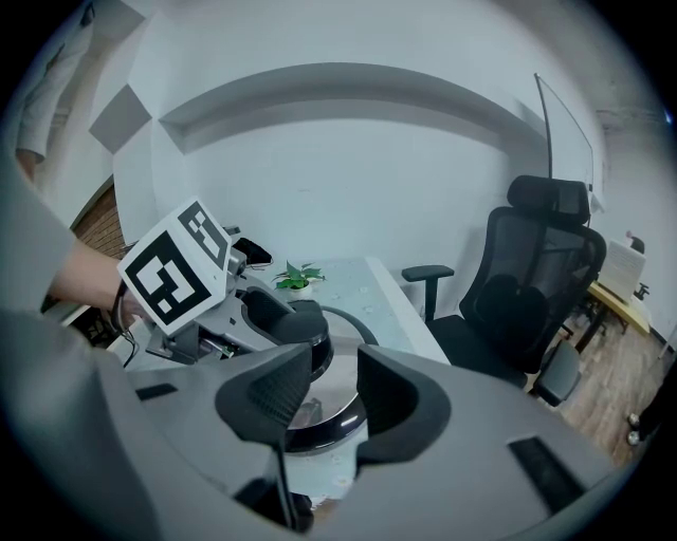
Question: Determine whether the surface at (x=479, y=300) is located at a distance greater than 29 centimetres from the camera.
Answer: yes

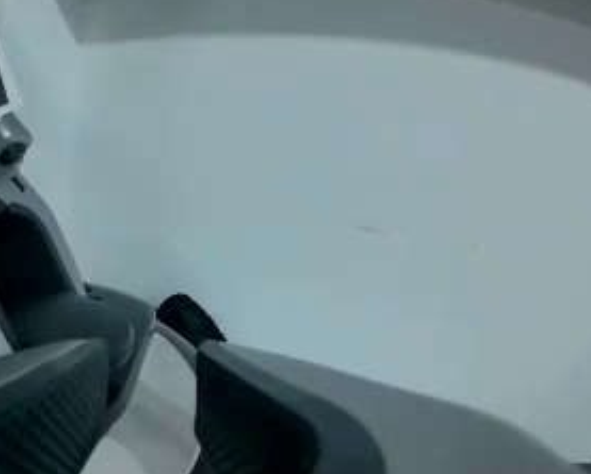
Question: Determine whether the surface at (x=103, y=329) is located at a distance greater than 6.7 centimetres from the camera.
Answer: yes

